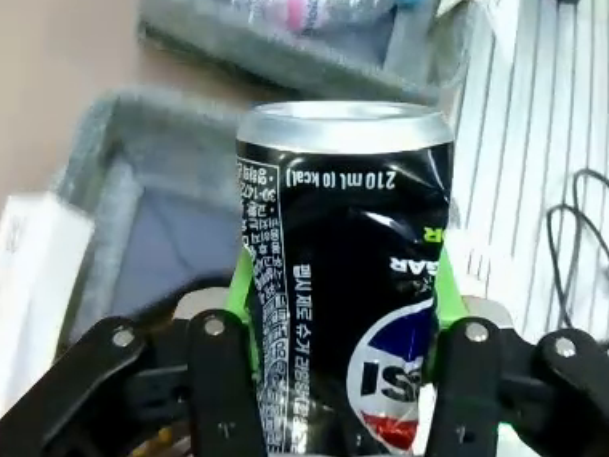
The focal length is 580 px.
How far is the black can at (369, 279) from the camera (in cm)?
12.8
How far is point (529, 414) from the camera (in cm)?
10.4
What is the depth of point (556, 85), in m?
0.514
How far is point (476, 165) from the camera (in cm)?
45.9
